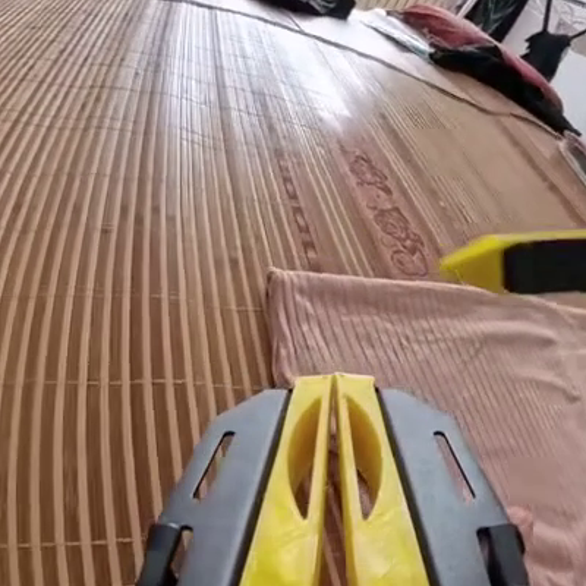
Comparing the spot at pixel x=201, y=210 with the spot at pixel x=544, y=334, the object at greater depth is the spot at pixel x=544, y=334.
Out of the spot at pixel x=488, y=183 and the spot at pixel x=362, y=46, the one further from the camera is the spot at pixel x=362, y=46.
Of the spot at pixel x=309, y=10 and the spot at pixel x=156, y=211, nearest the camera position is the spot at pixel x=156, y=211.
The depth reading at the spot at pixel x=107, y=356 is 10.1 inches.
